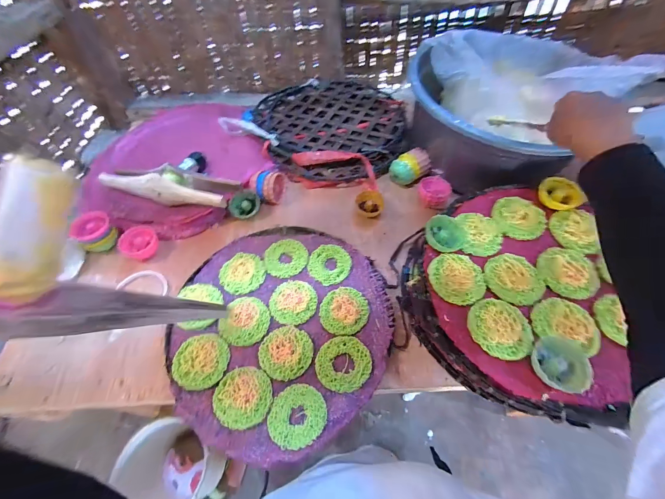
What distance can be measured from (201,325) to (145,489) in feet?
2.332

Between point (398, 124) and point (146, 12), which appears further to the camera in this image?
point (146, 12)

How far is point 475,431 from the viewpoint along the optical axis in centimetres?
117.3

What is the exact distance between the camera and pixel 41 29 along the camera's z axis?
2.394 feet

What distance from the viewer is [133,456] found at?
0.775 metres

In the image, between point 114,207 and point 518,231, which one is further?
point 114,207

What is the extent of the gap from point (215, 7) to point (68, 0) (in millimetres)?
349

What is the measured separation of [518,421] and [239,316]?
3.973ft

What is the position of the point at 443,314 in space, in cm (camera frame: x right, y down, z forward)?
(14.9, 8.7, 39.6)

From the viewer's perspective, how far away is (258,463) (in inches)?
14.54

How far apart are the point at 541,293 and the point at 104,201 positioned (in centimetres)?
81.7

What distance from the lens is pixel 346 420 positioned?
0.399 metres

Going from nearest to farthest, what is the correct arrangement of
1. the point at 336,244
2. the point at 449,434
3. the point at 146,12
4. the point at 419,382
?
the point at 419,382, the point at 336,244, the point at 146,12, the point at 449,434

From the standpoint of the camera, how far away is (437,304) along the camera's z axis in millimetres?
404

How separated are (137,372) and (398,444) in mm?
1085

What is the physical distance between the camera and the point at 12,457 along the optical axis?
0.218 m

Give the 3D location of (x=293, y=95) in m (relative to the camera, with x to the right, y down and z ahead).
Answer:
(-0.107, -0.418, 0.808)

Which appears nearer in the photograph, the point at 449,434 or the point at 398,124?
the point at 398,124

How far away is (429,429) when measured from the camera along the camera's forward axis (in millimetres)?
1194

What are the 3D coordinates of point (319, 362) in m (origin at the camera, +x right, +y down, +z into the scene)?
(-0.020, 0.170, 0.446)

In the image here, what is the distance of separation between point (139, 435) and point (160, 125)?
0.812 m

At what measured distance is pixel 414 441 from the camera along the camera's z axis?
1182mm

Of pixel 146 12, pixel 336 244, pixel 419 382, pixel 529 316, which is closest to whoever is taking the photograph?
pixel 529 316
